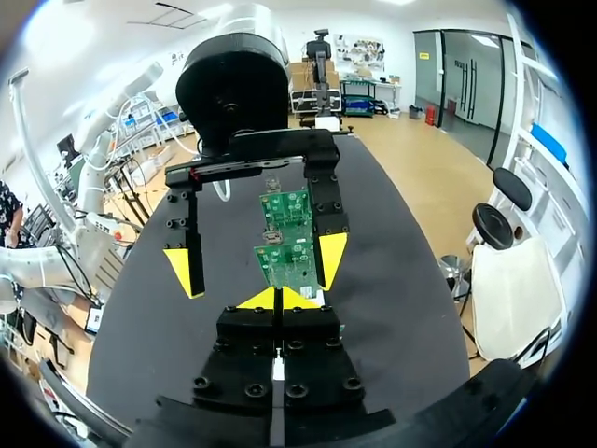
(1) From where this photo was taken, how far away is the surface at <340, 140>? Answer in inches. Format: JSON
Solution: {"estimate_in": 26.5}
(2) Checking: how far is the boards seen at <291, 262> from the surface at <162, 132>? Answer in inches. Format: JSON
Solution: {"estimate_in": 196.4}
(3) How far is the boards seen at <291, 262> from me, looking through this camera? Answer in inches. Format: JSON
Solution: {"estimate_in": 7.5}
(4) Tell me: the surface at <294, 53> or the surface at <144, 237>, which is nearer the camera? Format: JSON
Solution: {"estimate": "surface at <144, 237>"}
(5) Need depth of the surface at <162, 132> from the camera. Answer in inches. Format: JSON
Solution: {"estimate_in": 144.4}
(6) Calculate the distance from the surface at <300, 130> to the surface at <144, 237>. Answer in inches. Format: JSON
Solution: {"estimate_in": 19.3}
(7) Please tell me the depth of the surface at <300, 130> as seen from the camera. Answer in inches. Format: JSON
Solution: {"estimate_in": 5.2}
